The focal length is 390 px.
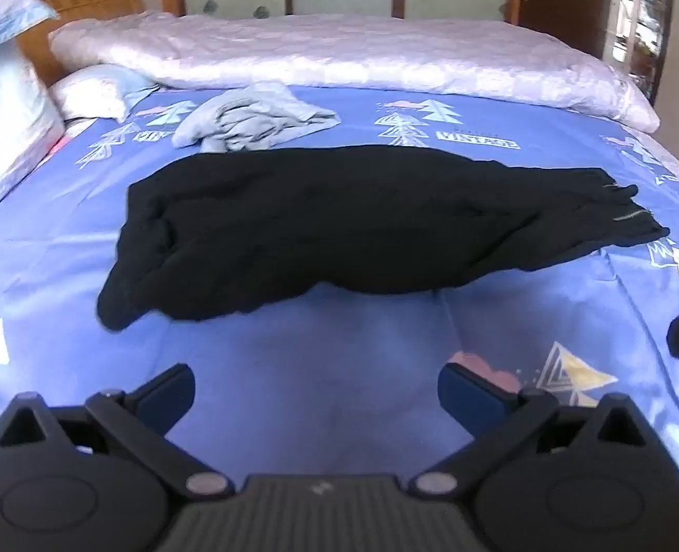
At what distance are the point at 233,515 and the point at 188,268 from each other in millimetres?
285

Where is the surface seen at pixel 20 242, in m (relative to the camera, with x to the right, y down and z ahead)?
(-0.452, -0.049, 0.412)

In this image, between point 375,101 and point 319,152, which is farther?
point 375,101

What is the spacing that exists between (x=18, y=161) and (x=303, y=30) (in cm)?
103.1

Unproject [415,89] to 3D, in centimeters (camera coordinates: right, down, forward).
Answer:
(18.8, -45.2, 85.4)

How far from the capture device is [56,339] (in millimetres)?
298

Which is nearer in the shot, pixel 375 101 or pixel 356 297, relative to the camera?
pixel 356 297

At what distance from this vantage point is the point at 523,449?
0.236ft

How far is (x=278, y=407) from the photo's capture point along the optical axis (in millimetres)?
268

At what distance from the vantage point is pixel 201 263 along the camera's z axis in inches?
12.40

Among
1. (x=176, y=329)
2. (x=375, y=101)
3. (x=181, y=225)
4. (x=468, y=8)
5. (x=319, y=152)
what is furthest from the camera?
(x=468, y=8)

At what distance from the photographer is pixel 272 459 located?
23.6cm

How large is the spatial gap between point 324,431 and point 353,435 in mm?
20

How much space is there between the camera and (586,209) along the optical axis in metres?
0.421

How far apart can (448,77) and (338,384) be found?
0.837 m

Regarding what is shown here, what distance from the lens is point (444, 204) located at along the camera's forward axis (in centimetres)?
43.2

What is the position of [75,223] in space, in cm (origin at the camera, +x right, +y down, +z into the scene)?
(-36.6, -7.4, 44.6)

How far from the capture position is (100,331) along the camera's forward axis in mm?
310

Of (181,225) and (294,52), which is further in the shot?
(294,52)

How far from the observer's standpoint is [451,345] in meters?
0.310

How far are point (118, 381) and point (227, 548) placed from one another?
0.287 meters

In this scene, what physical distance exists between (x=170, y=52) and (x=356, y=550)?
1209 millimetres

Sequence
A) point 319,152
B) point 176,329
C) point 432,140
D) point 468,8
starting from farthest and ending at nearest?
1. point 468,8
2. point 432,140
3. point 319,152
4. point 176,329
